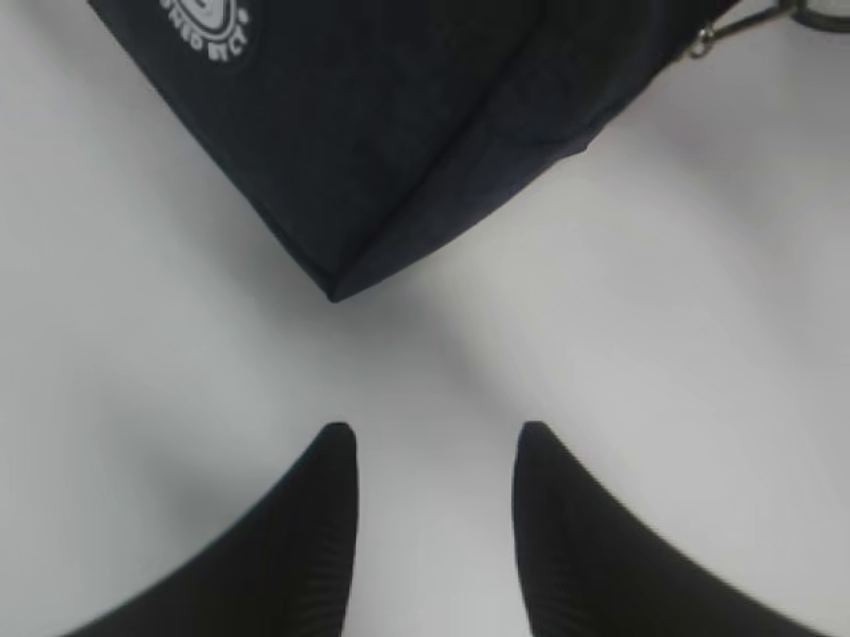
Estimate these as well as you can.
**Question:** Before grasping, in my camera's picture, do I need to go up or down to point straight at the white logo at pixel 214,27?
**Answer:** up

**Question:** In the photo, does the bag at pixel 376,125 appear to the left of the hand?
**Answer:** Yes.

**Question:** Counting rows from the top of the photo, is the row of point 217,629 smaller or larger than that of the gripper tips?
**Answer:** Larger.

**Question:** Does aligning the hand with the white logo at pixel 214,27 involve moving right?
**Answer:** No.

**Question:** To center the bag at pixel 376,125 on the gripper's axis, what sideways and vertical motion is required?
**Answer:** Left: 1.2 cm; up: 5.8 cm.

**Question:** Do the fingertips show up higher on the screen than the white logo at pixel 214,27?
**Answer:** No.

